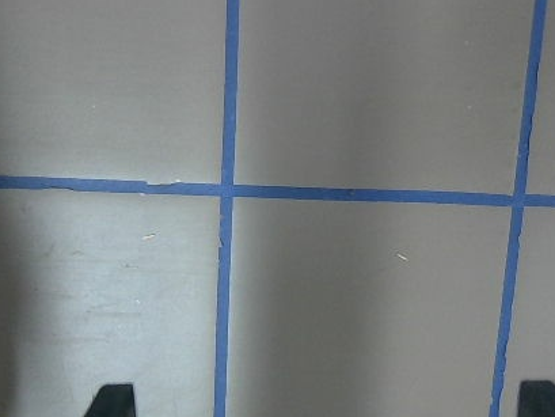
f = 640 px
Operator: In this photo, does the surface at 285,306 lie less than 0.3 meters from the point the shot was taken from?
[1] No
[2] Yes
Robot: 1
Operator: The surface at 293,160 — depth?
[1] 0.266 meters
[2] 0.502 meters
[3] 0.950 meters
Robot: 2
Operator: What distance is the surface at 550,196 from the camera at?
[1] 0.073 meters
[2] 0.270 meters
[3] 0.141 meters
[4] 0.517 meters
Robot: 4
Operator: Tell me the distance between the surface at 500,237 and the surface at 285,306.
[1] 0.184 meters
[2] 0.128 meters
Robot: 1
Operator: Checking: how far is the surface at 516,122 from my camera right now?
[1] 0.261 meters
[2] 0.509 meters
[3] 1.936 meters
[4] 0.992 meters
Robot: 2
Operator: Give the 3D distance separating the surface at 550,196 and the surface at 54,401.
[1] 0.745 meters
[2] 0.438 meters
Robot: 2
